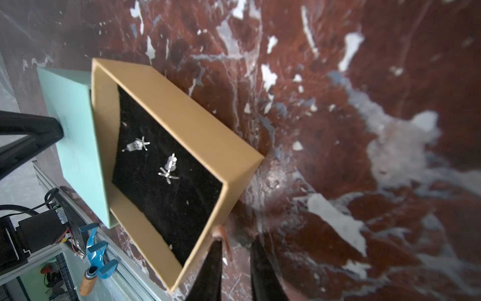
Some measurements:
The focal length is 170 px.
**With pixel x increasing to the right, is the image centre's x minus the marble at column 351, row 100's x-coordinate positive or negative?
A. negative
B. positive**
A.

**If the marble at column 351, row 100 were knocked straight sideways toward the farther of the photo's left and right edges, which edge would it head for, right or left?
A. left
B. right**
A.

